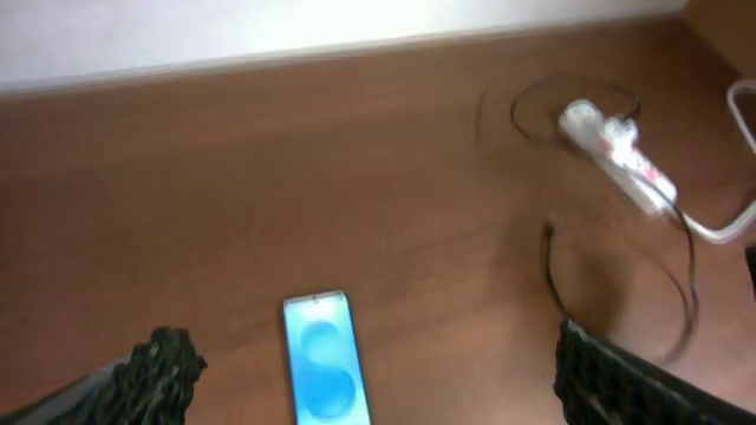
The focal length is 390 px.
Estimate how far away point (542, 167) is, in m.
0.595
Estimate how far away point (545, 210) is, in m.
0.558
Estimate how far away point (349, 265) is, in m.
0.475
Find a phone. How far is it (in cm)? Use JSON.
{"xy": [324, 358], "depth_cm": 41.8}
